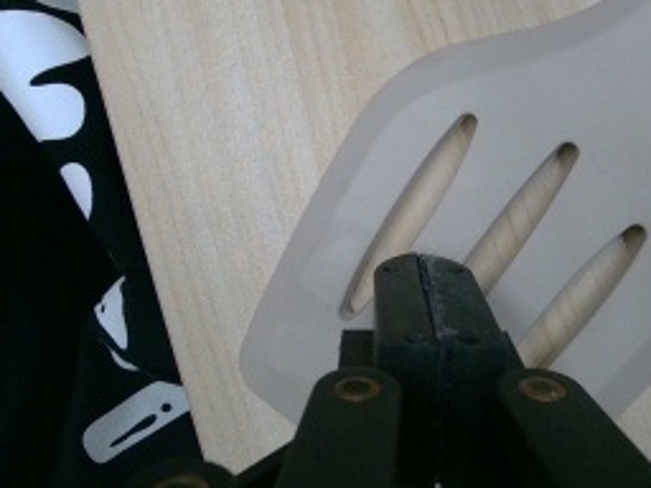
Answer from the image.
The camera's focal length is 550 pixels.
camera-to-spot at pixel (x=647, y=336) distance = 10.2 cm
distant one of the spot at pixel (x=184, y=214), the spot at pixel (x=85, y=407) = the spot at pixel (x=85, y=407)
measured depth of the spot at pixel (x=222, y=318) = 12.5 cm
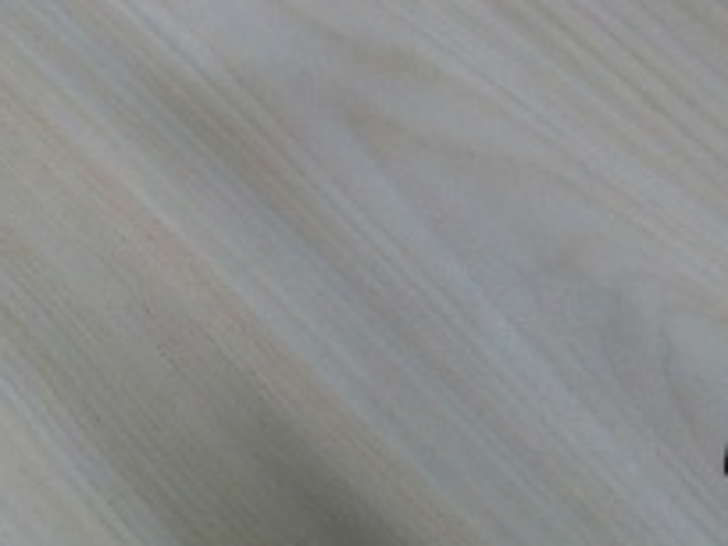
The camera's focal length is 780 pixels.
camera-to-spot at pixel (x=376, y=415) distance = 17.1 cm
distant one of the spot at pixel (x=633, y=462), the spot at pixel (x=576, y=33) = the spot at pixel (x=576, y=33)
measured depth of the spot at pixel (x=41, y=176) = 17.7 cm
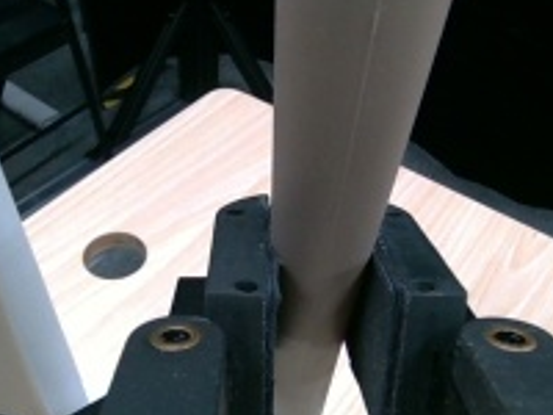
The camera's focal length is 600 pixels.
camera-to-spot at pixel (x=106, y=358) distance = 40.8 cm
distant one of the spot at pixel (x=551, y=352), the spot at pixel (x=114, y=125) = the spot at pixel (x=114, y=125)
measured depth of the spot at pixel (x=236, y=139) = 59.9 cm
